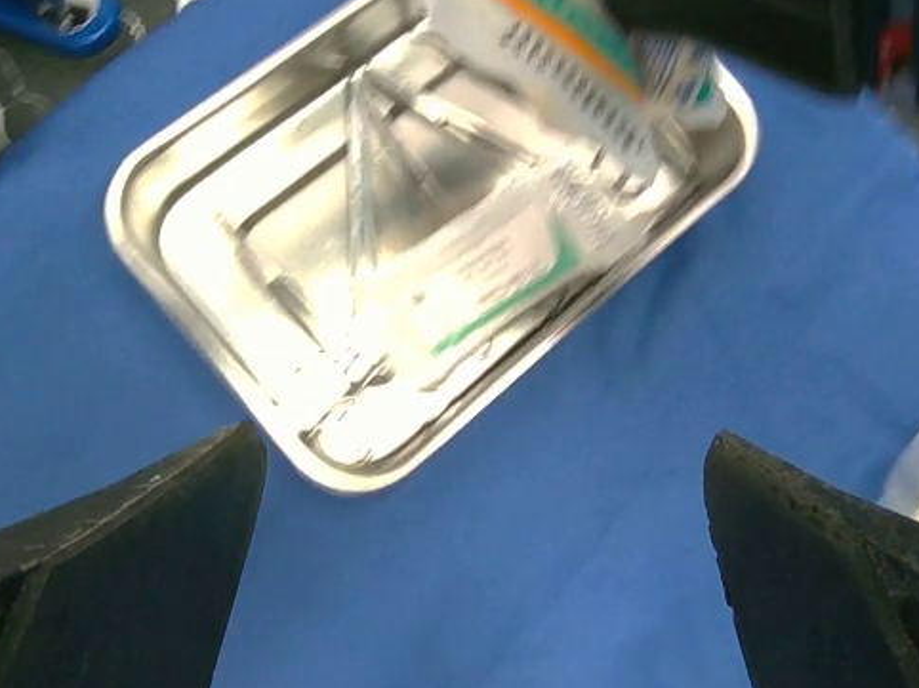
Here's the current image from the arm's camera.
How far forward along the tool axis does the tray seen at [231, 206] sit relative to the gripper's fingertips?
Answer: 17.4 centimetres.
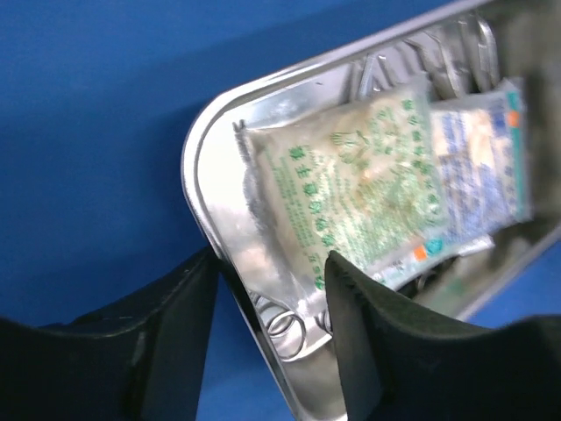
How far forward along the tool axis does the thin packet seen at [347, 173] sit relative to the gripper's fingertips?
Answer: 3.0 centimetres.
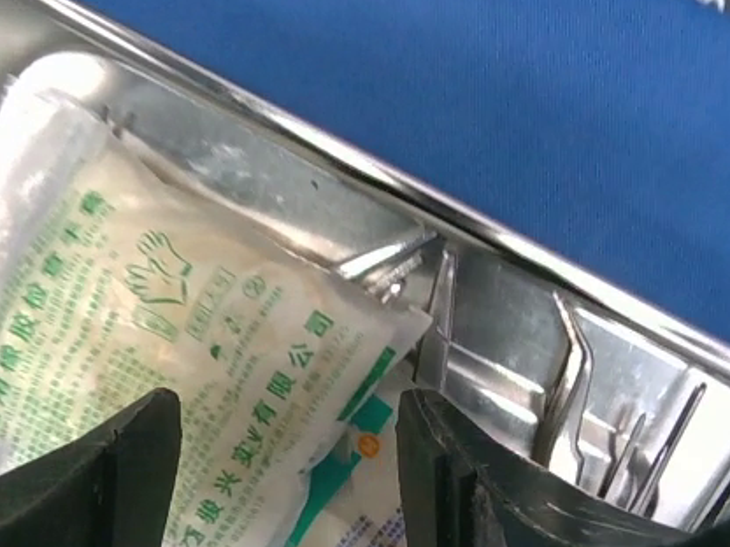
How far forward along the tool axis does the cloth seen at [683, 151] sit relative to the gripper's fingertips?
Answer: 4.6 centimetres.
